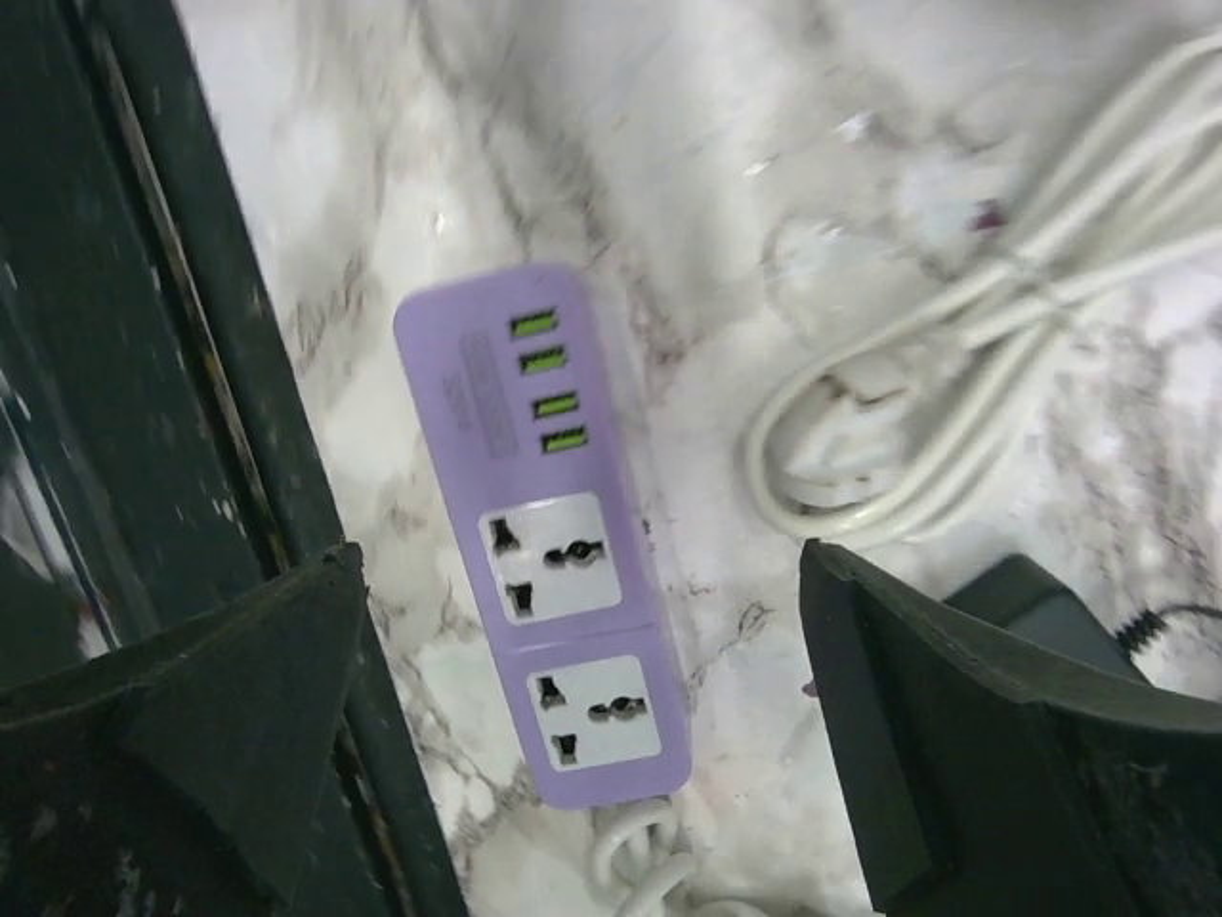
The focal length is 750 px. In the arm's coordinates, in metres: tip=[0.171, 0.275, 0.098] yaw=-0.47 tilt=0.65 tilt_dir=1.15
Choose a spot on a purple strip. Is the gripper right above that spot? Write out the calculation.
Purple strip: at (556, 575)
Spot straight below the gripper: (604, 492)
Error right in the image ≈ -0.014 m
Error up in the image ≈ -0.024 m
Image right, in the arm's axes = (cos(yaw), sin(yaw)) = (cos(-0.47), sin(-0.47)) = (0.892, -0.453)
Image up, in the arm's axes = (-sin(yaw), cos(yaw)) = (0.453, 0.892)
Move = error right · image right + error up · image up = -0.014 · (0.892, -0.453) + (-0.024) · (0.453, 0.892) = (-0.023, -0.015) m
New position = tip + move = (0.171, 0.275) + (-0.023, -0.015) = (0.148, 0.260) m
Length of the move = √((-0.023)² + (-0.015)²) = 0.027 m
Lined up (within 0.02 m)? 0.027 ≥ 0.02, so no
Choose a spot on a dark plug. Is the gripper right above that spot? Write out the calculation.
Dark plug: at (1041, 602)
Spot straight below the gripper: (604, 492)
Error right in the image ≈ 0.119 m
Error up in the image ≈ -0.031 m
Image right, in the arm's axes = (cos(yaw), sin(yaw)) = (cos(-0.47), sin(-0.47)) = (0.892, -0.453)
Image up, in the arm's axes = (-sin(yaw), cos(yaw)) = (0.453, 0.892)
Move = error right · image right + error up · image up = 0.119 · (0.892, -0.453) + (-0.031) · (0.453, 0.892) = (0.092, -0.082) m
New position = tip + move = (0.171, 0.275) + (0.092, -0.082) = (0.263, 0.193) m
Length of the move = √(0.092² + (-0.082)²) = 0.123 m
Lined up (within 0.02 m)? 0.123 ≥ 0.02, so no
